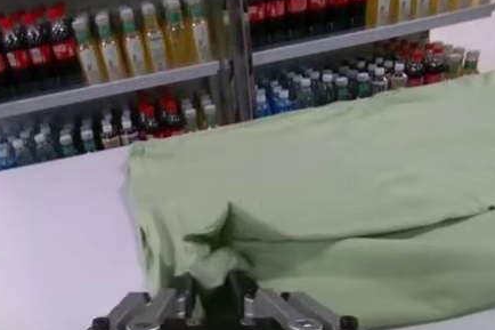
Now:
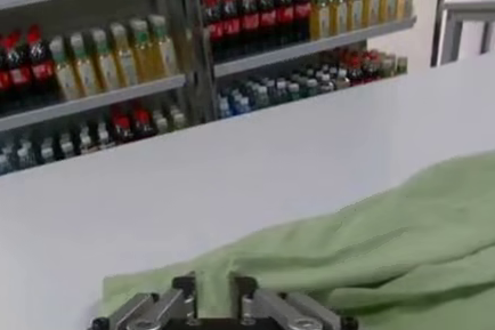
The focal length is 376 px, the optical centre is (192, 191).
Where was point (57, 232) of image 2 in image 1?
[18, 271]
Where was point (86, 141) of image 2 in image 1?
[107, 129]
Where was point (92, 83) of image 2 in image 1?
[117, 67]
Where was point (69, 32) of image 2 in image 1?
[95, 9]
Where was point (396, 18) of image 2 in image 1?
[471, 5]
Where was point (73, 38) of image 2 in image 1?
[98, 16]
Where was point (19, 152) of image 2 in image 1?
[37, 138]
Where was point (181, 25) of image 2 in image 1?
[218, 6]
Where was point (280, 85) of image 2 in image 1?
[325, 77]
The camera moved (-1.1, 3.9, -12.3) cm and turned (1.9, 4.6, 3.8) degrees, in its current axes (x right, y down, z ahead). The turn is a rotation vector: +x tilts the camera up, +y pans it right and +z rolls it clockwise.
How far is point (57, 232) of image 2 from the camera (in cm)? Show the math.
Match in image 1: (18, 271)
Lens distortion: small
Corrected for the turn = (18, 271) rotated by (-1.9, -4.6, -3.8) degrees = (-15, 301)
Disparity in x = -15 − 57 = -72 px
Pixels from centre = -15 − 192 = -207 px
Depth = (focal length × move right − pixels from centre × move ahead) / disparity = (376 × (-1.1) − (-207) × (-12.3)) / (-72) = (-413.6 − 2546.1) / (-72) = -2959.7 / (-72) = 41.1 cm
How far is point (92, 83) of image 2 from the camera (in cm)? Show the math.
Match in image 1: (117, 67)
Lens distortion: small
Corrected for the turn = (117, 67) rotated by (-1.9, -4.6, -3.8) degrees = (78, 85)
Disparity in x = 78 − 92 = -14 px
Pixels from centre = 78 − 192 = -114 px
Depth = (focal length × move right − pixels from centre × move ahead) / disparity = (376 × (-1.1) − (-114) × (-12.3)) / (-14) = (-413.6 − 1402.2) / (-14) = -1815.8 / (-14) = 129.7 cm
